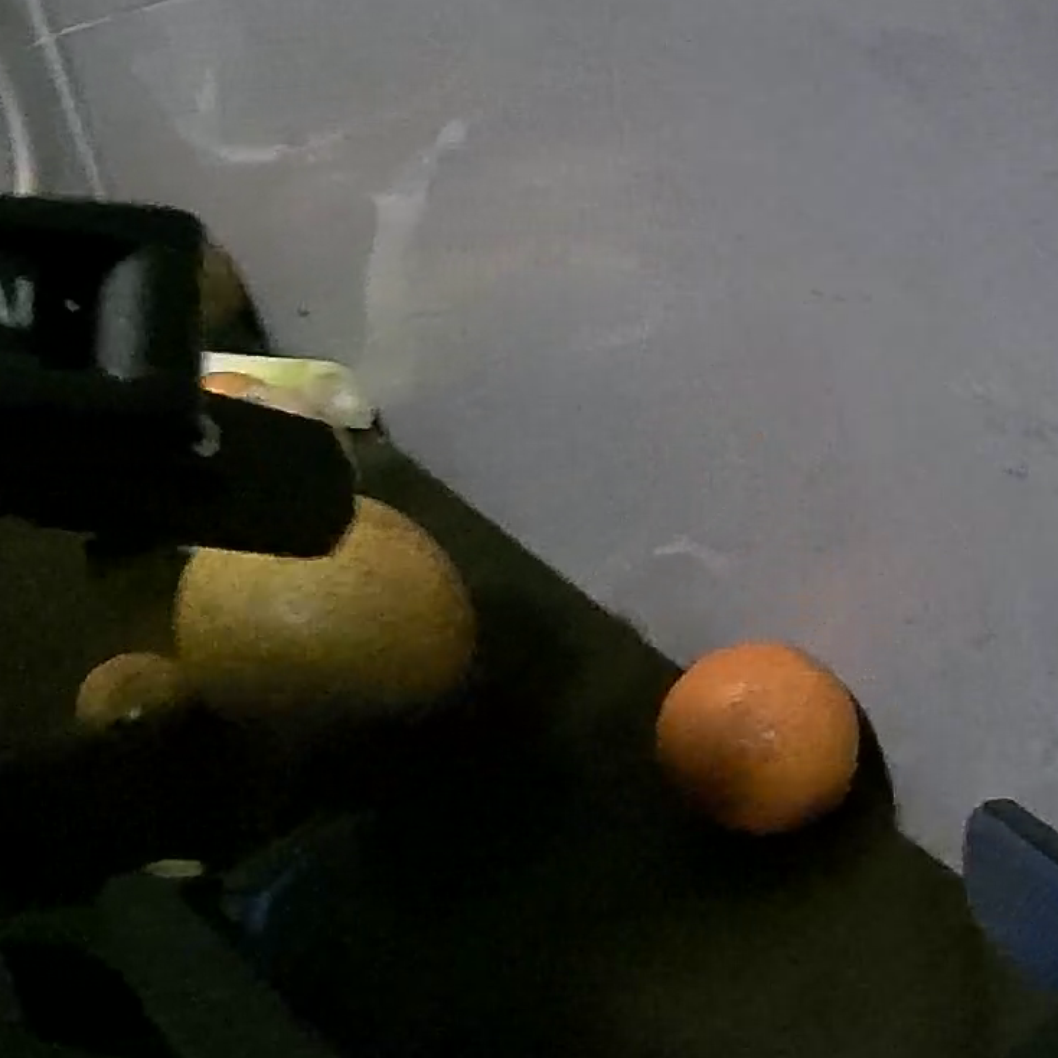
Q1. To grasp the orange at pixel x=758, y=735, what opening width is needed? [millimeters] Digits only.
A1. 35

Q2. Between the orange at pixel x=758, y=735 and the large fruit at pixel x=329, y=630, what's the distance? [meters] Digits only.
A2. 0.08

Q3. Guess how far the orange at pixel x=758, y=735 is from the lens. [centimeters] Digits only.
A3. 17

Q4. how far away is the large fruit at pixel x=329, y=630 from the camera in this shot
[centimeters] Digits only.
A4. 18

